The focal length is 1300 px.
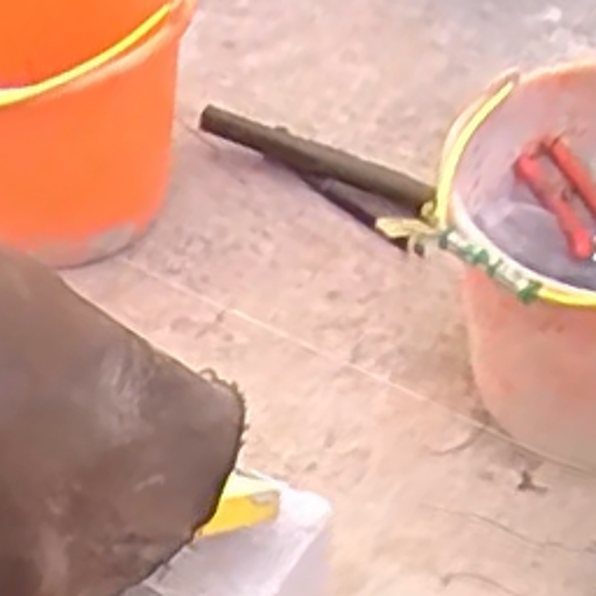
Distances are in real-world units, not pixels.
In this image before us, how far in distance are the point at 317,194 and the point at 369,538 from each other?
427 mm

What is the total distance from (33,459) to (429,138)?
3.381ft

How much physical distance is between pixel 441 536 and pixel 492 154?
31.0 cm

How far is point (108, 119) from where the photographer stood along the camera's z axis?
1148 millimetres

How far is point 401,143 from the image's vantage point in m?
1.345

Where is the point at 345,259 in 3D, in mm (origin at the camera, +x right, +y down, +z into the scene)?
(44, -34, 1197)

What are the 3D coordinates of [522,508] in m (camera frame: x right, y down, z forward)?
(0.171, 0.160, 0.982)

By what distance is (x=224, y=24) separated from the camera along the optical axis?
5.254ft

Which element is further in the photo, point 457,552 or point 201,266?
point 201,266

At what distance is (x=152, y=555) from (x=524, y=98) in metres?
0.743

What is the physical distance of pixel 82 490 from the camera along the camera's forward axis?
352 mm

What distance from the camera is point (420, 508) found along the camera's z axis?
0.977 m

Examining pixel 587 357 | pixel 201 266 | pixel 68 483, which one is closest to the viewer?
pixel 68 483

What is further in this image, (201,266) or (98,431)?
(201,266)

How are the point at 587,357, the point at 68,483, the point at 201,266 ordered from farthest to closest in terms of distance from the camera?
the point at 201,266, the point at 587,357, the point at 68,483

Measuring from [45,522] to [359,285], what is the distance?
85.1 centimetres

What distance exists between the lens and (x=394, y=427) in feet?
3.384

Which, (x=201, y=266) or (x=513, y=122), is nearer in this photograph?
(x=513, y=122)

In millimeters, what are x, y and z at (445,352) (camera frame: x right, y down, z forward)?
(126, 47, 1114)

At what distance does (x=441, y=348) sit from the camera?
3.668 feet

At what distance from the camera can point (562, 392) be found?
3.121 feet

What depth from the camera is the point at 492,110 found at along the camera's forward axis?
3.409 ft

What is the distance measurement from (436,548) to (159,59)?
1.506 feet
